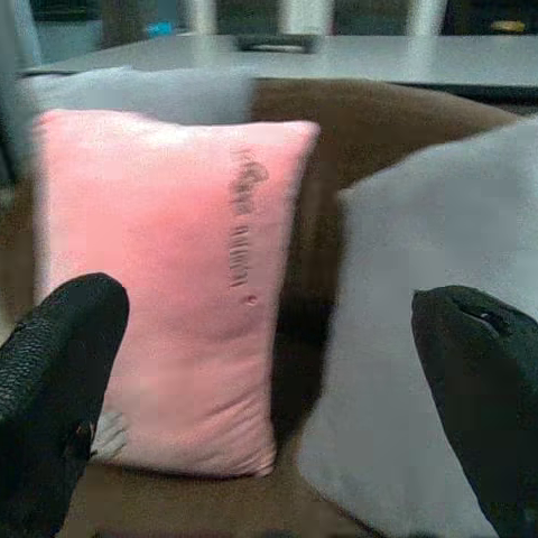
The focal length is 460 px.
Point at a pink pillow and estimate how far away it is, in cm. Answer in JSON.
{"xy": [176, 210], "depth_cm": 43.0}
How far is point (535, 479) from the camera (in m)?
0.065
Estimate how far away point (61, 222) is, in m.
0.456
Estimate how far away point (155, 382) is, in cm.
45.3
